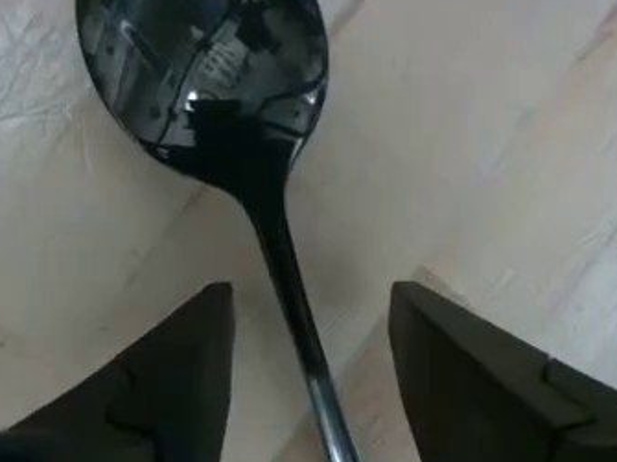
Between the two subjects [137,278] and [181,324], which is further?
[137,278]

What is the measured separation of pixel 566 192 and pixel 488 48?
0.113 ft

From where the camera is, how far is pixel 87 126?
9.9 centimetres

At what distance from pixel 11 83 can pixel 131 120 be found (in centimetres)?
2.3

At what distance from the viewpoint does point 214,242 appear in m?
0.11

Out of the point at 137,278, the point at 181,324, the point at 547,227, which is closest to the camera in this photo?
the point at 181,324

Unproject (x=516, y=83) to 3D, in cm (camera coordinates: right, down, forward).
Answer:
(4.1, -3.0, 12.1)

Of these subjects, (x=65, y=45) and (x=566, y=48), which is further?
(x=566, y=48)

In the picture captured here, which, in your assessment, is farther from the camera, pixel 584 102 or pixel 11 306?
pixel 584 102

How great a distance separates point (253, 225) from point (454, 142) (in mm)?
44

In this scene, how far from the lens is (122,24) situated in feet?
0.30

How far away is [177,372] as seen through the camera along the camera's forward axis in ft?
0.23

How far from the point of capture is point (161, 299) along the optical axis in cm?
10.7

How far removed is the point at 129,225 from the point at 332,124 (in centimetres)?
4.1

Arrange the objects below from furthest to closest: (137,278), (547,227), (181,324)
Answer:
(547,227) → (137,278) → (181,324)

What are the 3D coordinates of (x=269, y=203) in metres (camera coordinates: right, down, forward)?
(-0.007, -0.005, 0.101)

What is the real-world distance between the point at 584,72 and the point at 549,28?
1.2 cm

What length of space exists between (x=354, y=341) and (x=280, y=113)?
48mm

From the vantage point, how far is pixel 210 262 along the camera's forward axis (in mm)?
109

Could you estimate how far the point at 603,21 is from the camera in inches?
4.88

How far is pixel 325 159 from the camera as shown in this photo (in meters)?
0.11

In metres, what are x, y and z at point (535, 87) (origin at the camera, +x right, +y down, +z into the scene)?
(0.045, -0.029, 0.122)

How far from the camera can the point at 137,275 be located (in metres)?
0.11
